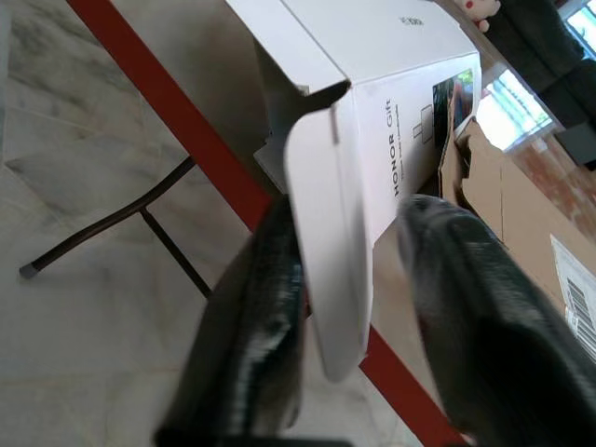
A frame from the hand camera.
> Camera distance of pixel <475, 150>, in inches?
Roughly 7.0 in from the viewpoint.
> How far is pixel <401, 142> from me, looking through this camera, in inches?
5.5 in, roughly.
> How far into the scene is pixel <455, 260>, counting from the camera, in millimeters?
The depth is 67 mm.
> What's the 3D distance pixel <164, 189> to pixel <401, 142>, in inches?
I get 26.5 in.
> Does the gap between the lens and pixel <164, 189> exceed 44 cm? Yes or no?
Yes
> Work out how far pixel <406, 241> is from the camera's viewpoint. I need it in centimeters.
Roughly 8.2 cm from the viewpoint.
